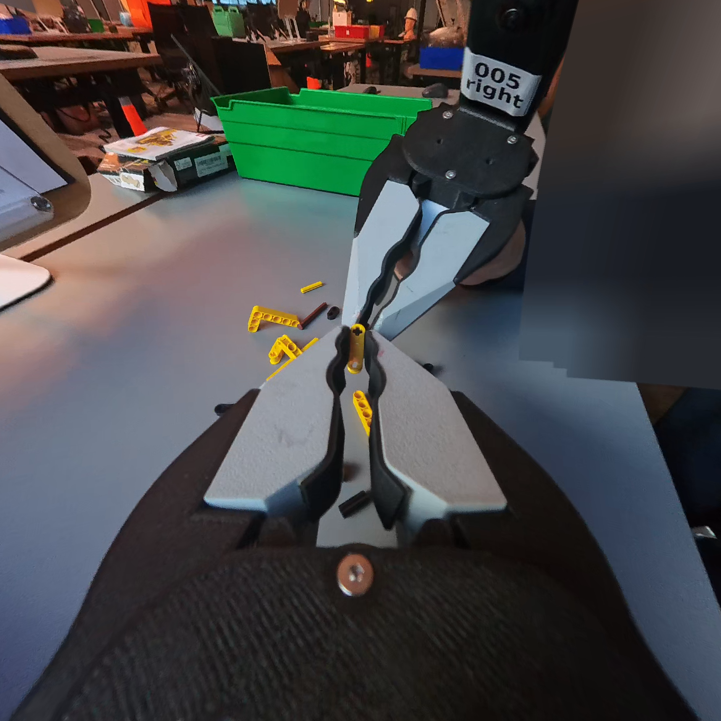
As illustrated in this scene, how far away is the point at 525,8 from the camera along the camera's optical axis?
0.396 ft

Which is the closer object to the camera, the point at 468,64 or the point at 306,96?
the point at 468,64

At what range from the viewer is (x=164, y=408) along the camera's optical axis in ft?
0.68

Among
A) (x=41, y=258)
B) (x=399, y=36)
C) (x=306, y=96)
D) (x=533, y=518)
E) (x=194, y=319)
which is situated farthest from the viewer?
(x=399, y=36)

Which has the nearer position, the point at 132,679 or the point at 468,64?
the point at 132,679

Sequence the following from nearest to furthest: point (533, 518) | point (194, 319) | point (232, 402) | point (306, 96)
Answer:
point (533, 518), point (232, 402), point (194, 319), point (306, 96)

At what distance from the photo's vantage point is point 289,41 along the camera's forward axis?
8.878 ft

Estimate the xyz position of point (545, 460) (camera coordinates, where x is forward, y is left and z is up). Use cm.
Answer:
(19.1, -11.3, -6.2)

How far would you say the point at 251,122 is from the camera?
441 millimetres

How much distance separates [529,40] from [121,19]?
5.93 metres

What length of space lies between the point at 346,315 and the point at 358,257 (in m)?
0.03

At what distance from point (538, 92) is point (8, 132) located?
1.280ft

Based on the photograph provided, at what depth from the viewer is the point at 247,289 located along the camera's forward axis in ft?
0.99

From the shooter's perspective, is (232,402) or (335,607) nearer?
(335,607)

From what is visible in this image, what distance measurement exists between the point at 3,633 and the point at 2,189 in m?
0.30

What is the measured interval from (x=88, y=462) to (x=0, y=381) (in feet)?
0.37

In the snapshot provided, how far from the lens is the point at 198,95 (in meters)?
2.53

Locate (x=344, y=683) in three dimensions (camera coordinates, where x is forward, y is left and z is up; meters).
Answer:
(0.040, 0.002, -0.042)

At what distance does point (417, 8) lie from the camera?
15.299ft

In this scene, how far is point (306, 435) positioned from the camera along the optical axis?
0.08m

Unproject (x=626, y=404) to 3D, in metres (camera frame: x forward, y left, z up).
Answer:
(0.222, -0.190, -0.031)

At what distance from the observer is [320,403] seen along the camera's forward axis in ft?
0.29

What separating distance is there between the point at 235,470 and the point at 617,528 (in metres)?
0.20
